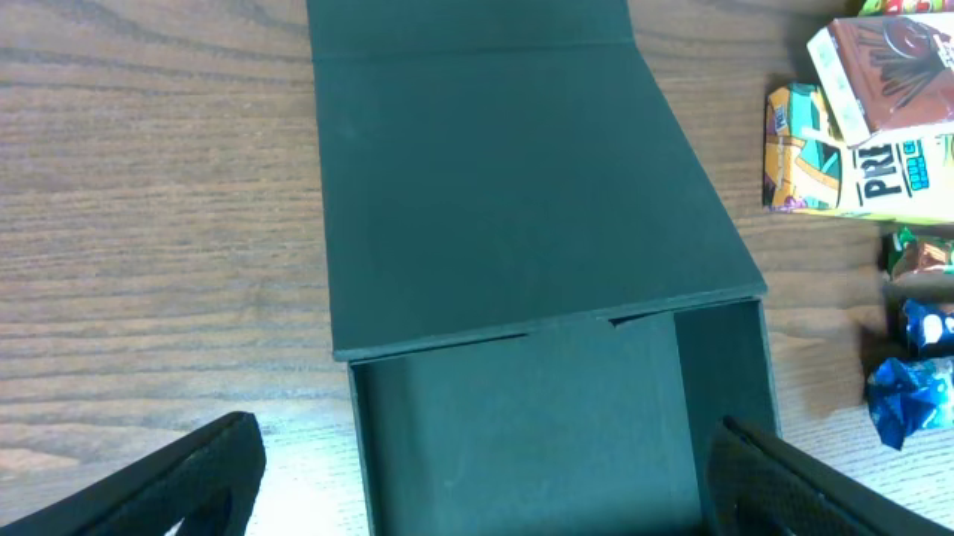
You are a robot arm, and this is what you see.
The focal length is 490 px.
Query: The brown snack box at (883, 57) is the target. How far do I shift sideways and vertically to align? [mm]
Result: right: 236, up: 60
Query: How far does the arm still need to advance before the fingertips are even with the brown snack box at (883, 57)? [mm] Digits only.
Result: 238
